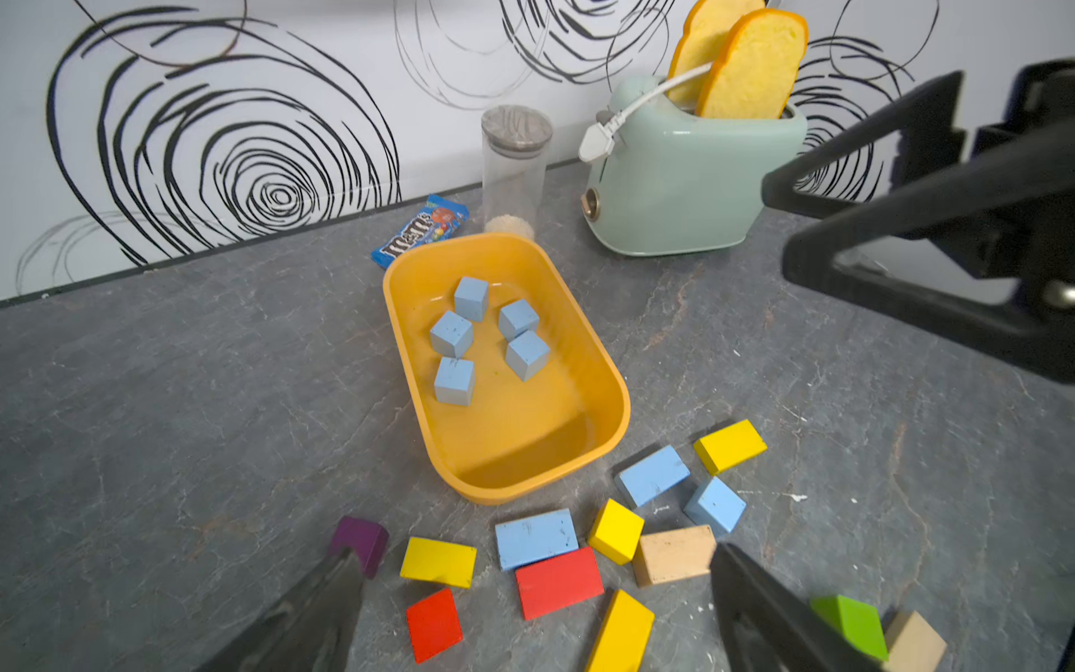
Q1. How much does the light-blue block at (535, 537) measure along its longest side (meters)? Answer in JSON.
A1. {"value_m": 0.059}

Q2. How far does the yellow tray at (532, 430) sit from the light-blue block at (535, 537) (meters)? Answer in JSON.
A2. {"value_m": 0.087}

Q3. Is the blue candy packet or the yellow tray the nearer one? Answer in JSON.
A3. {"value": "yellow tray"}

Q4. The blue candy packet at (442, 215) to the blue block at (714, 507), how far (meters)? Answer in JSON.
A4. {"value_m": 0.422}

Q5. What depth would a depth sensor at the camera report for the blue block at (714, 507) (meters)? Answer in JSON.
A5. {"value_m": 0.301}

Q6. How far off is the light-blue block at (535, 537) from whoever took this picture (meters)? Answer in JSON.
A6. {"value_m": 0.286}

